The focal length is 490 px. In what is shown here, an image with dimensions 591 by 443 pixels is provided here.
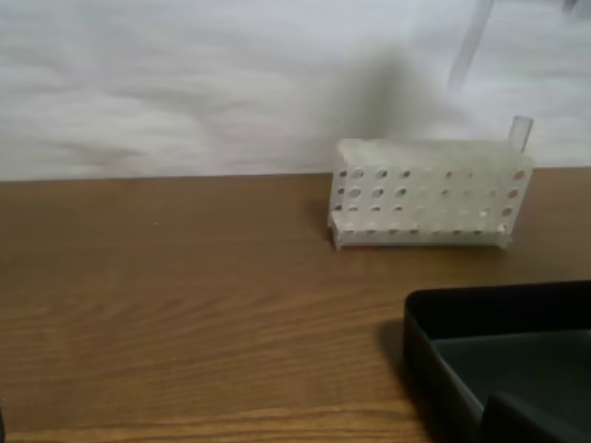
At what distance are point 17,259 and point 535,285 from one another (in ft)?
1.439

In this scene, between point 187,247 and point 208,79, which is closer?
point 187,247

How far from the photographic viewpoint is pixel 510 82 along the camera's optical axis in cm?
66.2

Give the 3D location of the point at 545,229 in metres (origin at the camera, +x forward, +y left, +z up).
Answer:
(0.566, -0.270, -0.010)

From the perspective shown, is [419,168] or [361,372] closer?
[361,372]

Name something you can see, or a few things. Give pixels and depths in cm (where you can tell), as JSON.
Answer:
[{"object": "white rack", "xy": [428, 192], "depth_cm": 48.1}, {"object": "spare tube", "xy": [517, 131]}]

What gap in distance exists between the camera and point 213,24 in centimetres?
54.7

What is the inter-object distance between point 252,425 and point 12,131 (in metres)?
0.468

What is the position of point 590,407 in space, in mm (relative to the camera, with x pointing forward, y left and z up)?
(336, -191, -122)

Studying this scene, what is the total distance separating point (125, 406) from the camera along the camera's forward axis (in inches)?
11.64

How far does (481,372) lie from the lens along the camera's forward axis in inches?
13.92

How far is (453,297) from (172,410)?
212mm

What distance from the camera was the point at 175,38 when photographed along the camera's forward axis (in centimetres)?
54.5

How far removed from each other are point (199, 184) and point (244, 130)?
0.089 metres

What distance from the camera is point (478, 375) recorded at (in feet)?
1.149

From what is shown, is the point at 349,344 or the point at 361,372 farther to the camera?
the point at 349,344

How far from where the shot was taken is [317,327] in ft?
1.253

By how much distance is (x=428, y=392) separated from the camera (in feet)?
1.058
